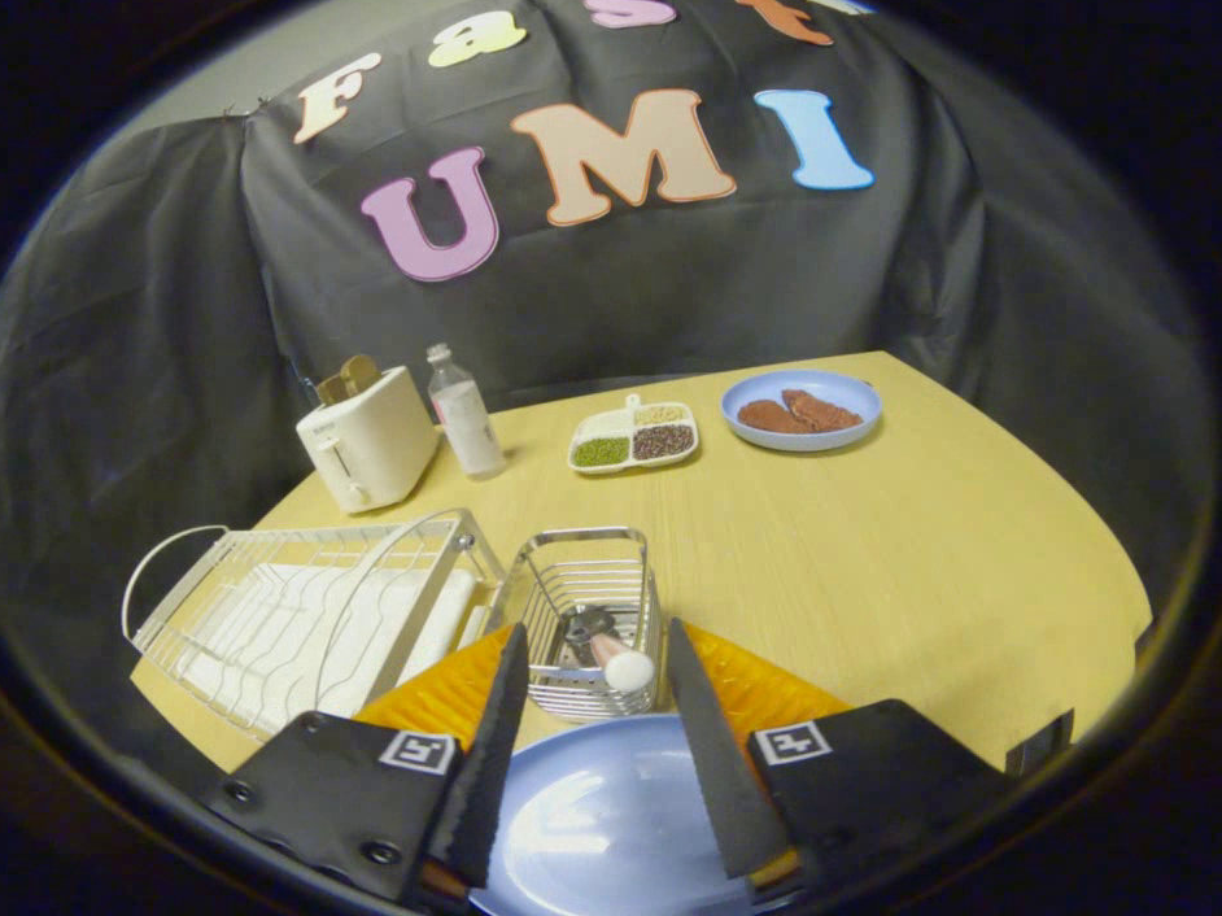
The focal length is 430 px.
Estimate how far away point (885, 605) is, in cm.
22.7
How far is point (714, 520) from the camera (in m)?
0.356
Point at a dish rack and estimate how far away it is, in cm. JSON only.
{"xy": [309, 615], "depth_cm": 34.3}
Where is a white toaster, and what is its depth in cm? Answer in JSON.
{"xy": [366, 433], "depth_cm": 48.2}
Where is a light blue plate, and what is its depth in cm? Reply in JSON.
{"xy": [839, 388], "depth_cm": 47.1}
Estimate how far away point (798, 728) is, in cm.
6.5
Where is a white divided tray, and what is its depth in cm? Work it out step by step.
Location: (620, 424)
Endpoints: (571, 440), (695, 424)
Span in the image = √((695 − 571)² + (440 − 424)²) = 125 px
Real span ≈ 15.5 cm
Distance from the camera = focal length × real span / span in the image = 430 × 15.5 / 125 = 53.3 cm
